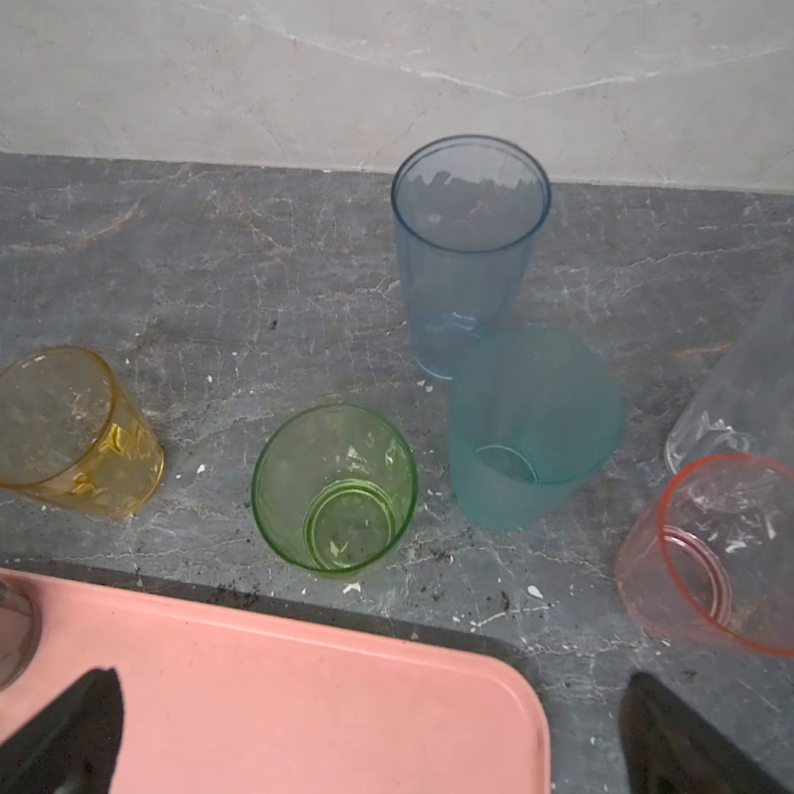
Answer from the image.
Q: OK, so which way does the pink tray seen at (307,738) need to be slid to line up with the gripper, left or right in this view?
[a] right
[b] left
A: [a]
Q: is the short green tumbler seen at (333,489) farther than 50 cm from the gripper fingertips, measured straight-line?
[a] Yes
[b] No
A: [b]
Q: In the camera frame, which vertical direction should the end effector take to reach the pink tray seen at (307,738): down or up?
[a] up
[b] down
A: [b]
